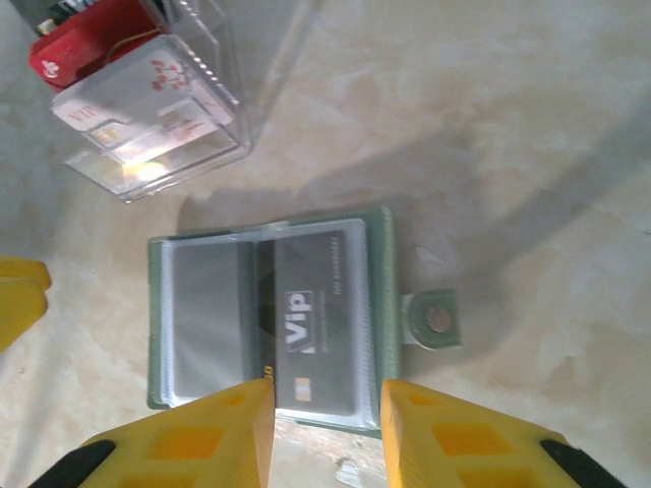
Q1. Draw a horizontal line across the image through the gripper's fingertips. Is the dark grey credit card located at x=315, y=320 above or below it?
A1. above

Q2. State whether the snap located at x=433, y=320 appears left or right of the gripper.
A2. right

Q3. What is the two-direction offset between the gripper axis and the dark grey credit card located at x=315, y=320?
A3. left 5 mm, down 46 mm

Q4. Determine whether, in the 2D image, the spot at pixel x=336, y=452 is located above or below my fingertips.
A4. below

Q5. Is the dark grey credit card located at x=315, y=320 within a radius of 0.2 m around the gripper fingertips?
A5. yes

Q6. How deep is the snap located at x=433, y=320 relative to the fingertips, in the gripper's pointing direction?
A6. approx. 51 mm

